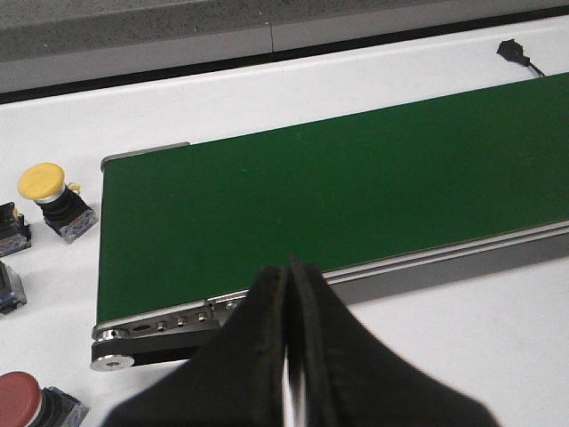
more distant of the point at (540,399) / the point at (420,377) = The point at (540,399)
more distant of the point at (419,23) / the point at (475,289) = The point at (419,23)
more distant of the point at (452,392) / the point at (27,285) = The point at (27,285)
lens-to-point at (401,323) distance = 0.360 meters
